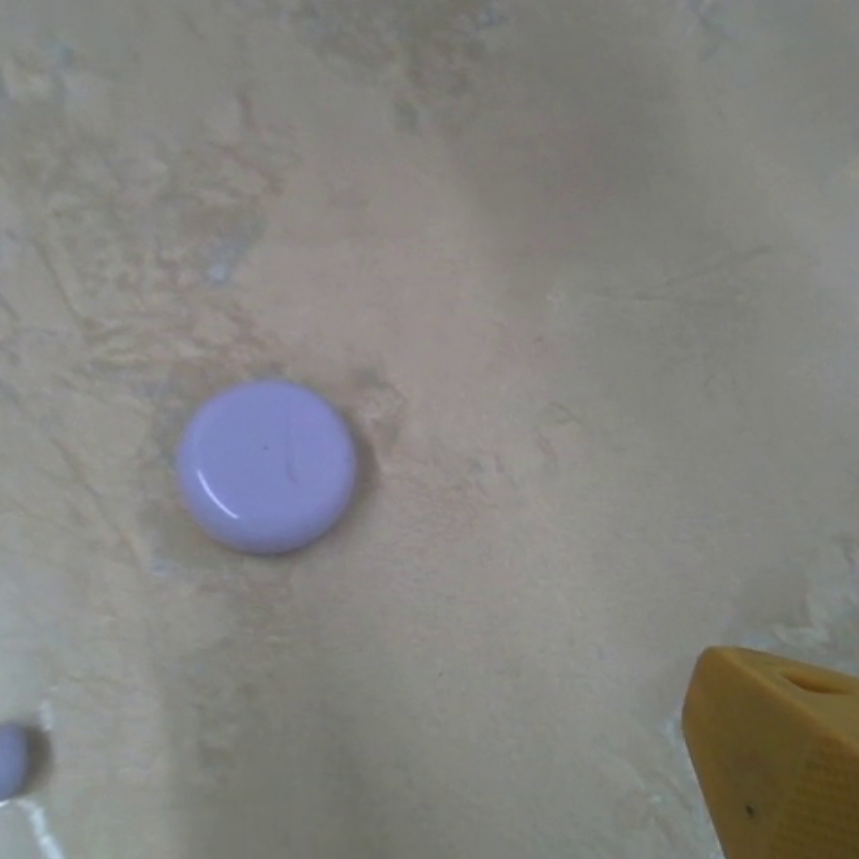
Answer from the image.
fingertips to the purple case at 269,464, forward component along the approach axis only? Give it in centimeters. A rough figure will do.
Roughly 10 centimetres ahead of the tips.

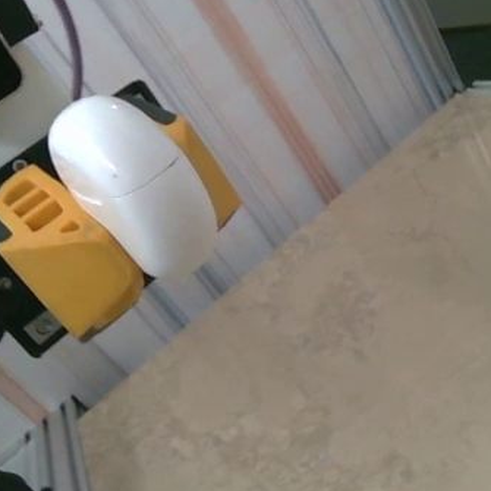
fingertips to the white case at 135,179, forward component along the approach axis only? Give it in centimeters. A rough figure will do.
Roughly 5 centimetres ahead of the tips.

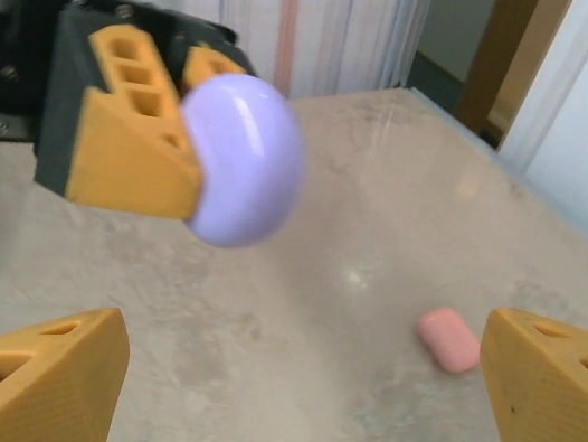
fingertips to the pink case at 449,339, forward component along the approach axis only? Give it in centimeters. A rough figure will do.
Roughly 23 centimetres ahead of the tips.

